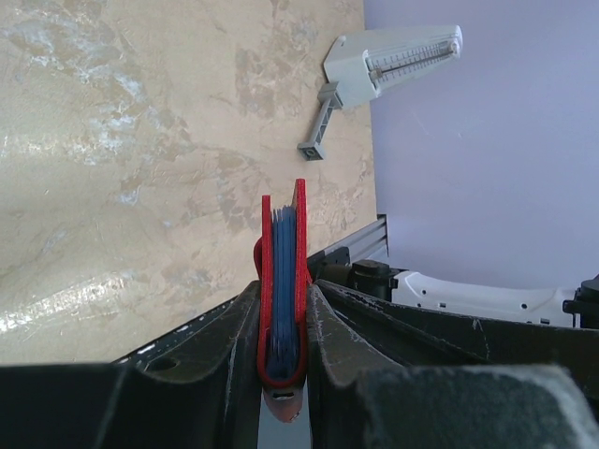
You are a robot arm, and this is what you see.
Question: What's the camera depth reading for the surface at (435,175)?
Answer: 741 mm.

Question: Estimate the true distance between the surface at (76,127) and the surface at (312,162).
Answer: 351 mm.

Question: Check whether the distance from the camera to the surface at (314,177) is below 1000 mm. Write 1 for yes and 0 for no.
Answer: 1

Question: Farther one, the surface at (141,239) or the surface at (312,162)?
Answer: The surface at (312,162).

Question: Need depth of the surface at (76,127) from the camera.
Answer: 290 mm.

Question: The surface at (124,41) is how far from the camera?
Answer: 320 mm.

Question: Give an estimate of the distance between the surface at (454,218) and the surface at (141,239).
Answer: 611 mm.

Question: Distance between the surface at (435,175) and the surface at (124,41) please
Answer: 602 mm.

